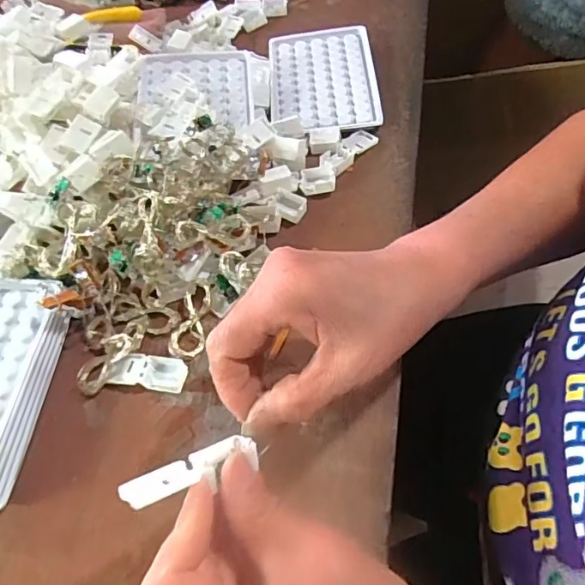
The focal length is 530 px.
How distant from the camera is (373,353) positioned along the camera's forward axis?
9.38 inches

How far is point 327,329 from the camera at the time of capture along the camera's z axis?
0.784 ft

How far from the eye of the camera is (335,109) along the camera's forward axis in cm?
44.5

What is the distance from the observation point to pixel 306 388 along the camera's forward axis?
23.9cm

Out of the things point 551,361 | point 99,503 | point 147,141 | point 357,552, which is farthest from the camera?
point 147,141

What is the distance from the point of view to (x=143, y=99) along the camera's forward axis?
1.391 feet

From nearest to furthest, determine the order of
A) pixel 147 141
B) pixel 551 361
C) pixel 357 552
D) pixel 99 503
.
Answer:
pixel 357 552, pixel 551 361, pixel 99 503, pixel 147 141

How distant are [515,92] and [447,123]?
98 millimetres

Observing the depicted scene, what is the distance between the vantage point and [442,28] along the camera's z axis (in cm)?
77.2

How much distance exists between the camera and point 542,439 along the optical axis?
26.4cm

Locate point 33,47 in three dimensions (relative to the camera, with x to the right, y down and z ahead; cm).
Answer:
(-22.2, -21.2, 44.4)

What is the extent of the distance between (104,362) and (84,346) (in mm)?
23

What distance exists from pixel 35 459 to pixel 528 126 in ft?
1.956

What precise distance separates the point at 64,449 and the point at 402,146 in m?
0.321

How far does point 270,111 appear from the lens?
457 millimetres

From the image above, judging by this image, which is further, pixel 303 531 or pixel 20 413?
pixel 20 413

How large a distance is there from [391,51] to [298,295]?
35.9 centimetres

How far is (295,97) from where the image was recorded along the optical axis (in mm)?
457

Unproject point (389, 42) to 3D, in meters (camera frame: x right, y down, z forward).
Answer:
(0.097, -0.250, 0.494)

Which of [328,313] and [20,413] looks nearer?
[328,313]

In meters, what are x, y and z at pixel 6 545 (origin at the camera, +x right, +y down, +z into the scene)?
(-0.153, 0.132, 0.321)
